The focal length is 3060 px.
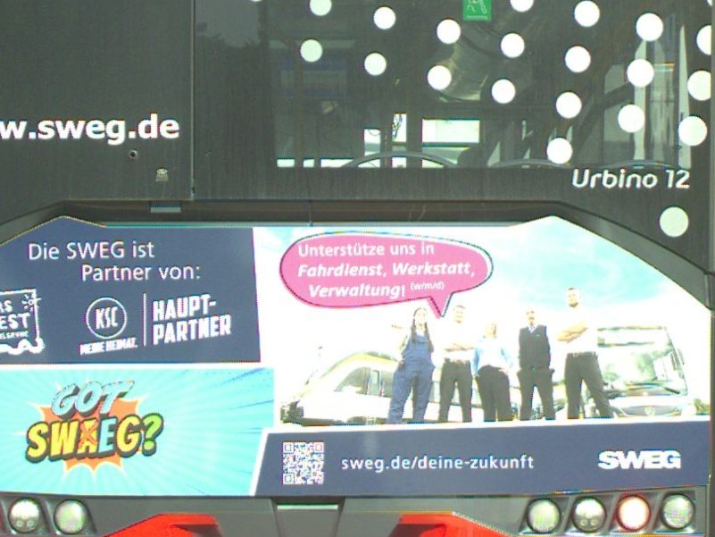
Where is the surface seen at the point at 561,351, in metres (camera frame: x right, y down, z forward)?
(0.61, 0.25, 9.07)

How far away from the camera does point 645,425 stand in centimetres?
910

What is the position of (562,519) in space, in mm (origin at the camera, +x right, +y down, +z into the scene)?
(609, 742, 9086)

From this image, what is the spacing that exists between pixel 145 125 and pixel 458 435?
1295 mm

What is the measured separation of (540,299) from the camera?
909 cm

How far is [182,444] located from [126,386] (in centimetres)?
25

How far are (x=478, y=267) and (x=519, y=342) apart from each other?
10.0 inches

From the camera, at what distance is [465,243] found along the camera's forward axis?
906cm

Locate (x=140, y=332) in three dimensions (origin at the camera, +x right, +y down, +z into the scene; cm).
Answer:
(-64, 19, 907)

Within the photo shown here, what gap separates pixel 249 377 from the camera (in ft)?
29.7

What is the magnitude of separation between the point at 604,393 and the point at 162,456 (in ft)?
4.34

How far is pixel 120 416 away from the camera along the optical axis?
9.06 meters

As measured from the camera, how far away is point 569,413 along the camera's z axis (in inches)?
357

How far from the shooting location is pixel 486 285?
9.04 meters

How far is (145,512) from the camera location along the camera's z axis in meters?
9.09

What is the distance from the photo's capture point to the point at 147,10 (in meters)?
9.04

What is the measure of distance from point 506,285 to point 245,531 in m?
1.06

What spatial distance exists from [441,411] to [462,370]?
0.14m
